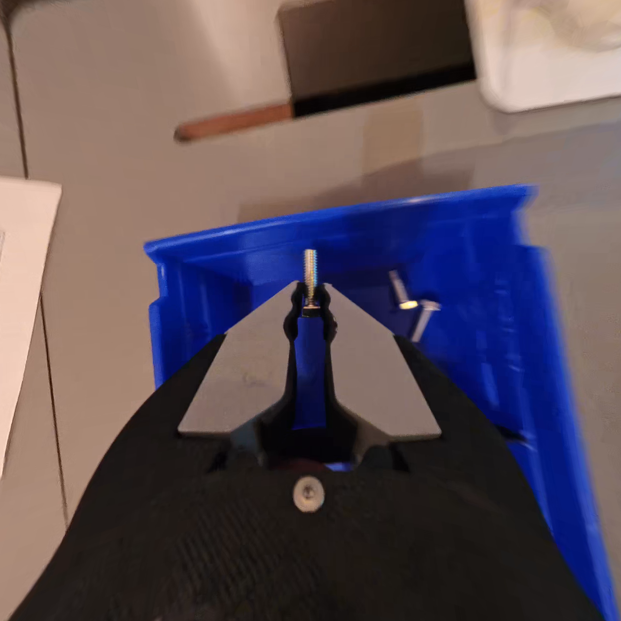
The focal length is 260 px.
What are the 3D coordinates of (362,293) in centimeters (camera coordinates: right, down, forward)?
(4.8, -1.5, 24.2)

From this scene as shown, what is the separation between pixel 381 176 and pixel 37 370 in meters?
0.374

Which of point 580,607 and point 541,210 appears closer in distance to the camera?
point 580,607

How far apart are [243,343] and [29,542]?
0.345 m

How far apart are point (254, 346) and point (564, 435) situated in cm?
16.5

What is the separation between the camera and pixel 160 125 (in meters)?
0.260

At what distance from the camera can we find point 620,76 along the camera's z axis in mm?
234

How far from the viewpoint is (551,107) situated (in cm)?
24.0

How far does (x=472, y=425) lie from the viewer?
0.216 feet

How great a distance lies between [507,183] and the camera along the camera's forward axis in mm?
242

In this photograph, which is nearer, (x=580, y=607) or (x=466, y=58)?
(x=580, y=607)

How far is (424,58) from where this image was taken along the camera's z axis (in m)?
0.248

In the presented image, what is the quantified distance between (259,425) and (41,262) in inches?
12.69

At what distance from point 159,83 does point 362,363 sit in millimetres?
343

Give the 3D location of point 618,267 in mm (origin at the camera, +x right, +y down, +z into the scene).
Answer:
(271, -38, 231)

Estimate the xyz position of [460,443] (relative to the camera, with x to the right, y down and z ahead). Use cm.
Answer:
(3.5, 3.1, 6.2)

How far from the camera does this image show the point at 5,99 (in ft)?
0.884

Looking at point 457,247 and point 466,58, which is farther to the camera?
point 466,58

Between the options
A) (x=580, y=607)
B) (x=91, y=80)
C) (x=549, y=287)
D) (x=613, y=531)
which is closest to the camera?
(x=580, y=607)

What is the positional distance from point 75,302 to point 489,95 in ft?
1.419

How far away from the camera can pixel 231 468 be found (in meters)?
0.057

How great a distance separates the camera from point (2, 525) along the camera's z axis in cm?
24.6

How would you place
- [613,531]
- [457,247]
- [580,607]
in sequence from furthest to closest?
1. [613,531]
2. [457,247]
3. [580,607]
